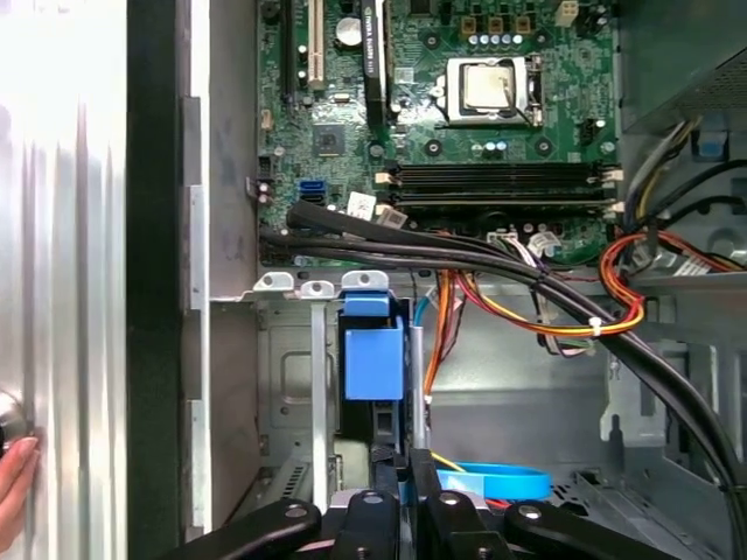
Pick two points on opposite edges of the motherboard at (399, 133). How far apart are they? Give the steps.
True span ≈ 24.3 cm
Edges: (259, 133), (615, 133)
Span in the image = 615 − 259 = 356 px
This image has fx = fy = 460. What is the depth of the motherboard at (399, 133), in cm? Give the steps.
Distance = focal length × true span / span in the image = 460 × 24.3 / 356 = 31.4 cm
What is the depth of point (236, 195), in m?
0.265
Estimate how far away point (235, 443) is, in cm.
25.8
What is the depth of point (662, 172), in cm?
31.4
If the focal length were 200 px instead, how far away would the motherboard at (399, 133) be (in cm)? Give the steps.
Distance = focal length × true span / span in the image = 200 × 24.3 / 356 = 13.7 cm
